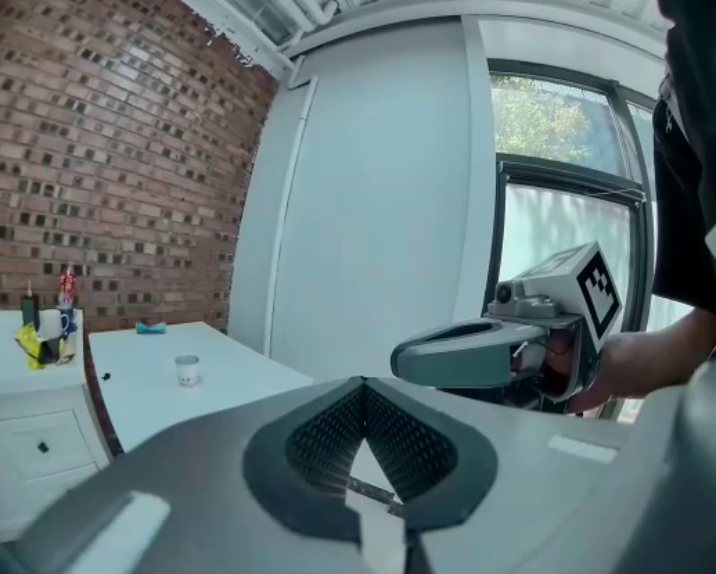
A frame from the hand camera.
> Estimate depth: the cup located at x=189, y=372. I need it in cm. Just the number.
49.9
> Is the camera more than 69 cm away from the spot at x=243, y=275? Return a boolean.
True
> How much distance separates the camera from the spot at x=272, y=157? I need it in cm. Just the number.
112.7
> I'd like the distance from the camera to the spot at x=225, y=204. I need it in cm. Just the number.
110.4
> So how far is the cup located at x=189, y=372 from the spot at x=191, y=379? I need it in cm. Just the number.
2.7
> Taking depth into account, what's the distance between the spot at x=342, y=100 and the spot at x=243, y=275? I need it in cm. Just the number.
118.6
